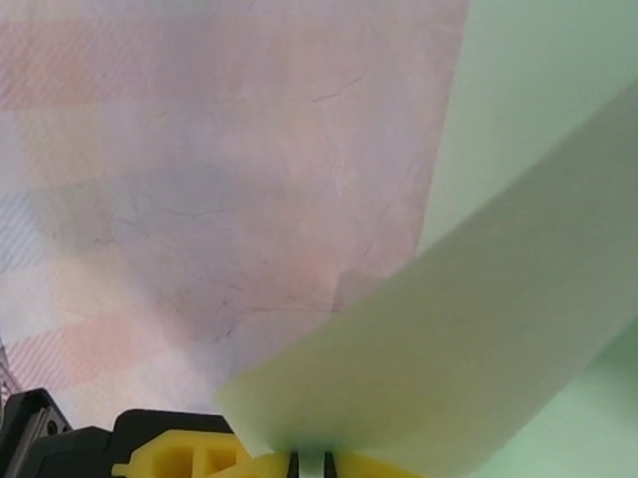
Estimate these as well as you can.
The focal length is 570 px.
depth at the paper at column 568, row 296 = 9.4 cm.
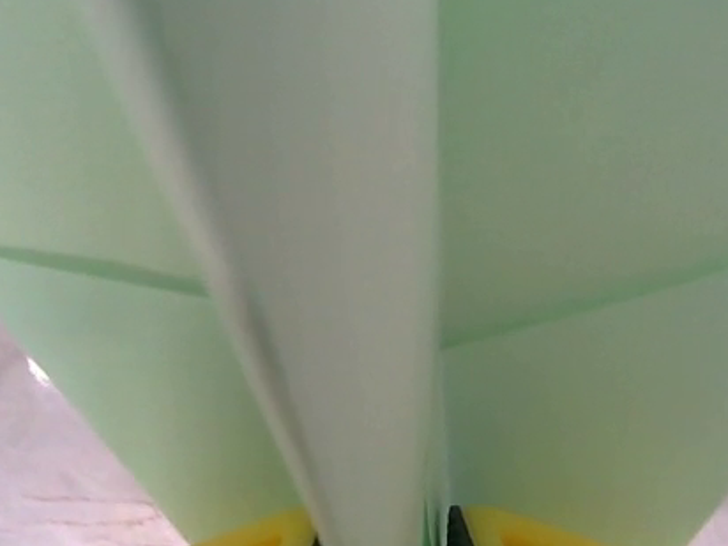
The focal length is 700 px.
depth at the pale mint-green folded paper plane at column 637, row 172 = 8.1 cm.
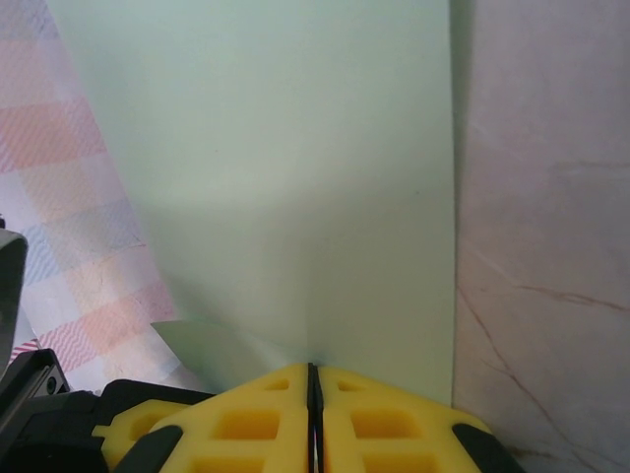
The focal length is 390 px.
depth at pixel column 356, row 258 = 7.0 cm.
